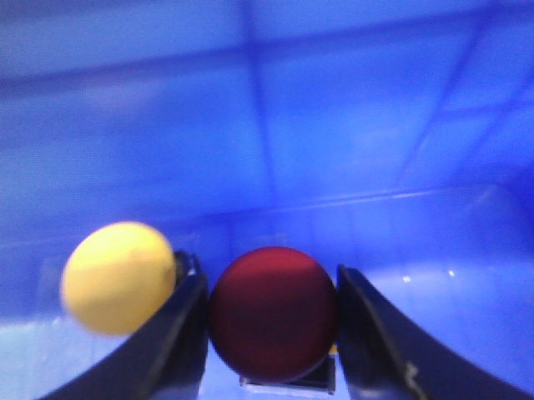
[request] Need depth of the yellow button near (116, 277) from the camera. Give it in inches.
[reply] 5.3 inches.
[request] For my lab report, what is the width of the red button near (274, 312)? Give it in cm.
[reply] 3.4 centimeters.
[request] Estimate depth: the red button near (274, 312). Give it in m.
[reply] 0.107 meters.
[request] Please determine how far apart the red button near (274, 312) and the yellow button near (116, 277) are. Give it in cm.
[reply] 5.9 centimeters.
